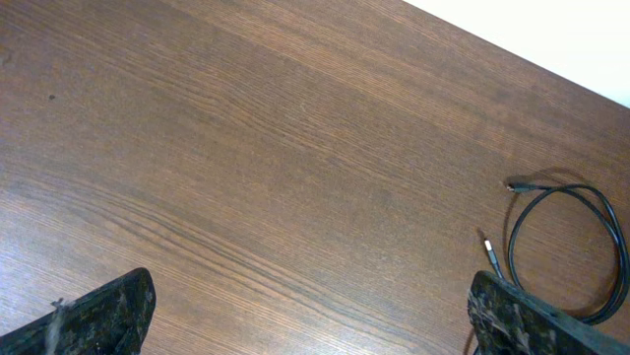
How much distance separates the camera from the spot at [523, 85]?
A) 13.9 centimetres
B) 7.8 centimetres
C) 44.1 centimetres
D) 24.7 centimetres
C
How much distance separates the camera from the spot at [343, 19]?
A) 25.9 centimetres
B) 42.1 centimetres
B
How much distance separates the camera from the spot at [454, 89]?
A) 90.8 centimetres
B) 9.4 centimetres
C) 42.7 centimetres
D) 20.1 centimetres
C
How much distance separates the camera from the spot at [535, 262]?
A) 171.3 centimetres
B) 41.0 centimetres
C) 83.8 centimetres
B
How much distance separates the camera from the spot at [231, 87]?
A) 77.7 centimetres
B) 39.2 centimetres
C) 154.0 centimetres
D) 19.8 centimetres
B
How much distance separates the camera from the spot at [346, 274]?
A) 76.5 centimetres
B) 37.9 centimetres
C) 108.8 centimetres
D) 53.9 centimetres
B
